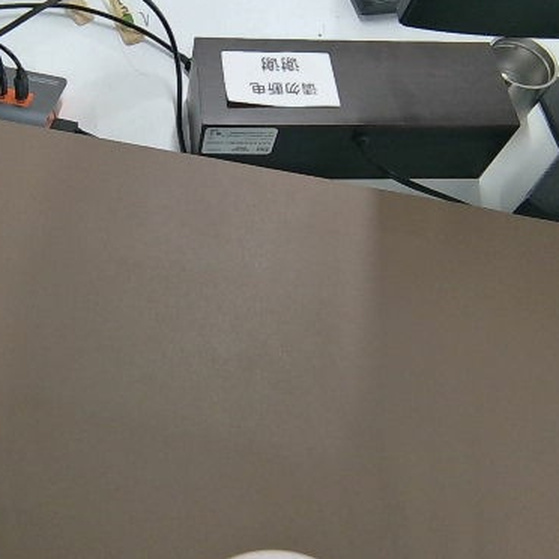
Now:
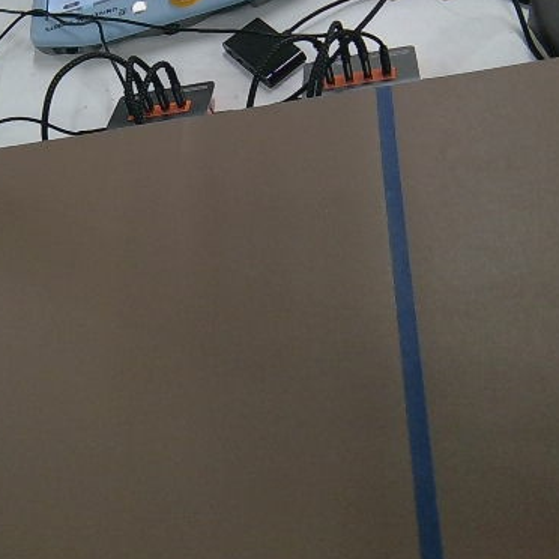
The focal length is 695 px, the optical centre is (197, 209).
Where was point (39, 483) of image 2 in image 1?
out of view
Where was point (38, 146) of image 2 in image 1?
out of view
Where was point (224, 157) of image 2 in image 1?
out of view
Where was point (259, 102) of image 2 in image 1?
out of view
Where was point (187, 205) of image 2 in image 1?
out of view
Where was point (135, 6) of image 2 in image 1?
out of view
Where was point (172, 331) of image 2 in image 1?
out of view
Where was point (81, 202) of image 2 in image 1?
out of view
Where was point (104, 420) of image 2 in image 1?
out of view
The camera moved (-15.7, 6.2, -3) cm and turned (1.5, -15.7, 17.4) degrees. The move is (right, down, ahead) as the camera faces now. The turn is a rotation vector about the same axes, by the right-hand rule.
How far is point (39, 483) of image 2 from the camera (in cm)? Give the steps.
Match in image 1: out of view, so can't triangulate
Depth by eye ≈ 39.3 cm
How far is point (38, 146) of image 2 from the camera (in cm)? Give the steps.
Match in image 1: out of view, so can't triangulate
Depth by eye ≈ 52.7 cm
